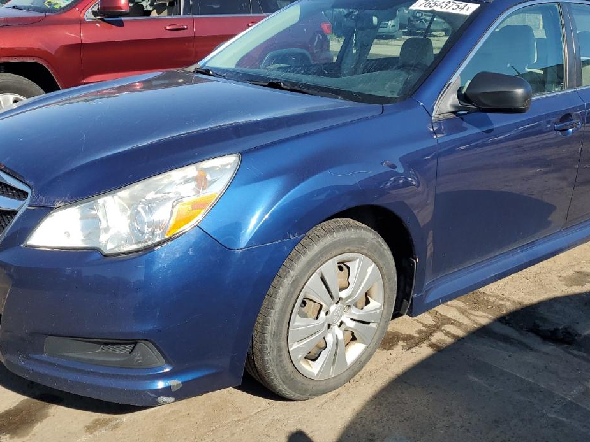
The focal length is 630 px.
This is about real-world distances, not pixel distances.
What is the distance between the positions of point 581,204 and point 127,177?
2653 millimetres

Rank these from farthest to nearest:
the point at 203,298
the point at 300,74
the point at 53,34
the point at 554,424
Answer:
the point at 53,34
the point at 300,74
the point at 554,424
the point at 203,298

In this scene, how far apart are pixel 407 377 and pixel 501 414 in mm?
419

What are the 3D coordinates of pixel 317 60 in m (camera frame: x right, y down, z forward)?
(0.12, -0.86, 3.29)

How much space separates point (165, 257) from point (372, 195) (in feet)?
2.82

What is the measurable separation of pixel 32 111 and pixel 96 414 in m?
1.40

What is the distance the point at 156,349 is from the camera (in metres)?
2.15

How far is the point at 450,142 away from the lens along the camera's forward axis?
2749 mm

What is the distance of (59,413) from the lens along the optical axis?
254 centimetres

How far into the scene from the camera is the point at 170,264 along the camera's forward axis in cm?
206

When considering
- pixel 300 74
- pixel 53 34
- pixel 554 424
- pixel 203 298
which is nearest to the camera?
pixel 203 298

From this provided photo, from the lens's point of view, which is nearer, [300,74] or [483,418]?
[483,418]

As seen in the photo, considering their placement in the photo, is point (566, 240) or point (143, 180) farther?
point (566, 240)

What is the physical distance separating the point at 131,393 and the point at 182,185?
28.7 inches

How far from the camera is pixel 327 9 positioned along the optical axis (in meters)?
3.60

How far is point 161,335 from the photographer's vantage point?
2.12m

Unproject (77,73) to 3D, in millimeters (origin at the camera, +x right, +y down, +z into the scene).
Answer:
(-2116, -1439, 6076)

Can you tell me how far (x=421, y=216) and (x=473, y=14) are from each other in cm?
112

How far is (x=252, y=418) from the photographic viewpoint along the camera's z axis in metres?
2.52

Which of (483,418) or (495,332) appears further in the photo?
(495,332)

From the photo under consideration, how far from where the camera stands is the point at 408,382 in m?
2.76

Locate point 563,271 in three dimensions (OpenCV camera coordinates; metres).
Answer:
(1.73, 0.32, 4.00)

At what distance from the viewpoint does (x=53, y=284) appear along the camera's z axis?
2.09 meters
